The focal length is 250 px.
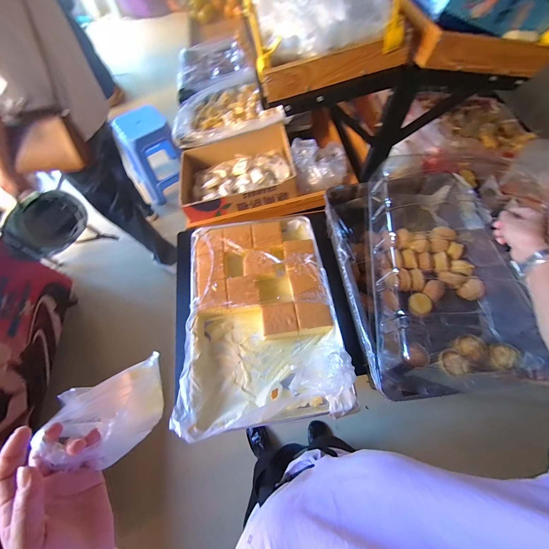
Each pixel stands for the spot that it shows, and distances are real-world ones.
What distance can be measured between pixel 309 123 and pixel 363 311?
0.802m

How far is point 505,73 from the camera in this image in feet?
1.947

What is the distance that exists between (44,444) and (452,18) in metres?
1.007

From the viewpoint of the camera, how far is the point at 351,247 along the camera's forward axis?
2.283 feet

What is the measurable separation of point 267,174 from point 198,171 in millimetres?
315

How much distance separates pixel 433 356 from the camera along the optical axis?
2.067ft

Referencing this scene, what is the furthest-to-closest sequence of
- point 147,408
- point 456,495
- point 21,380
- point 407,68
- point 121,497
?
point 21,380 > point 121,497 > point 407,68 > point 147,408 > point 456,495

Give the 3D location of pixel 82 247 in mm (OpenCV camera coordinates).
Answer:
(-1196, -166, 1570)

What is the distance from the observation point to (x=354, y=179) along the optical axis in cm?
87.9

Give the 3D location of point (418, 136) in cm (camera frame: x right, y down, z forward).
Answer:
(49.4, -47.4, 86.6)

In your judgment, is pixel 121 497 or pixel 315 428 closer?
pixel 121 497

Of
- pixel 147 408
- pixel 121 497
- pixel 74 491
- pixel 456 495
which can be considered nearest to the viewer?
pixel 456 495

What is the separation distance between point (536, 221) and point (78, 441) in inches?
28.95

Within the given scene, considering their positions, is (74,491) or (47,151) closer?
(74,491)

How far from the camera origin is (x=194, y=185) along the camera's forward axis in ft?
3.206

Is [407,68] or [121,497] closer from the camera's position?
[407,68]

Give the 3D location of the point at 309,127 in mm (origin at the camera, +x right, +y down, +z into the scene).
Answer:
(135, -570, 975)

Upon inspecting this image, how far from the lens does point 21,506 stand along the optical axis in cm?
20.9

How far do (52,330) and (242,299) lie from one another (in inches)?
47.03

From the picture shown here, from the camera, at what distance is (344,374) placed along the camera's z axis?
573 mm

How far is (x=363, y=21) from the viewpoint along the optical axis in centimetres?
52.0

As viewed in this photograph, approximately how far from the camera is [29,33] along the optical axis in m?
0.735

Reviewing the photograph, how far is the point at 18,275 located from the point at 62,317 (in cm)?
29.7
